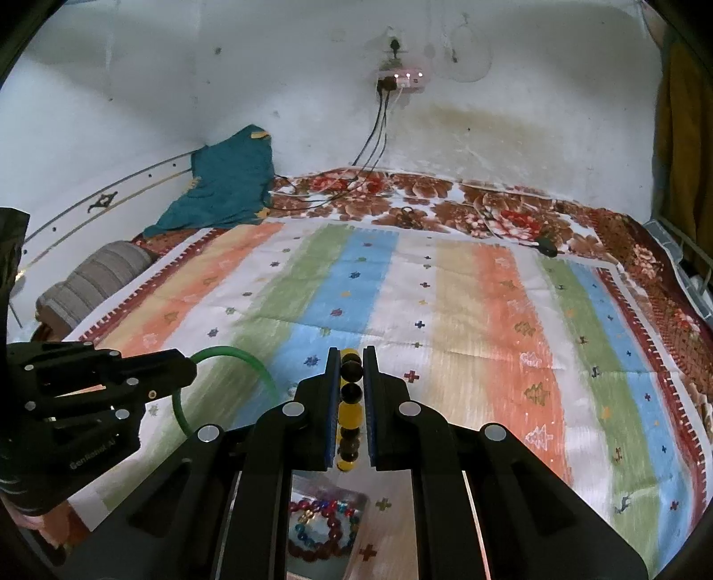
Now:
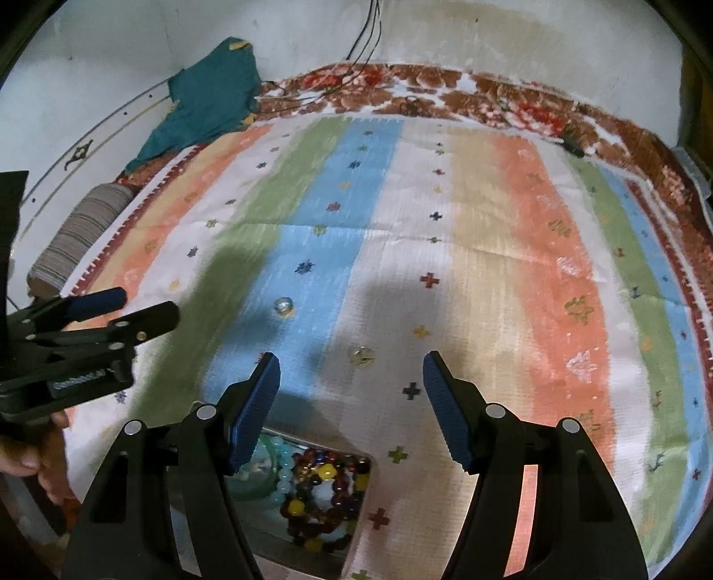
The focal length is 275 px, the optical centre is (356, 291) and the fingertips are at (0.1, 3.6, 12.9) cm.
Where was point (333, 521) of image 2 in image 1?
[328, 549]
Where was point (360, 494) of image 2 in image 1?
[353, 533]
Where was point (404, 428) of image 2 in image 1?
[388, 485]
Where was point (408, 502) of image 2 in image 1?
[392, 540]
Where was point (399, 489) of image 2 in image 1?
[385, 530]
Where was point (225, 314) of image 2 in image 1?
[241, 393]
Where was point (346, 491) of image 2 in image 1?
[341, 529]
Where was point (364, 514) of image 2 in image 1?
[356, 549]
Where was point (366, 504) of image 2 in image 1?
[357, 541]
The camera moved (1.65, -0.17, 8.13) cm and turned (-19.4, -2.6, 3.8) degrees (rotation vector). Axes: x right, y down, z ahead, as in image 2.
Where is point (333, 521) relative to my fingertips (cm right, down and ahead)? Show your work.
In image 1: (328, 549)
Lens distortion: too large to triangulate
Estimated depth ≈ 15.8 cm
Right of the camera ≈ -1.8 cm
Down from the camera ≈ 17.9 cm
From the fingertips = (right, down, depth) - fingertips = (-1.8, 17.9, 15.8) - (0.1, 3.6, 12.9) = (-1.9, 14.3, 2.9) cm
Would the fingertips close on that exact spot? no
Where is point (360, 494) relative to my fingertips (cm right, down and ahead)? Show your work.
In image 1: (353, 533)
Lens distortion: too large to triangulate
Estimated depth ≈ 16.9 cm
Right of the camera ≈ 0.4 cm
Down from the camera ≈ 15.5 cm
From the fingertips = (right, down, depth) - fingertips = (0.4, 15.5, 16.9) - (0.1, 3.6, 12.9) = (0.3, 11.9, 4.0) cm
Would the fingertips close on that exact spot? no
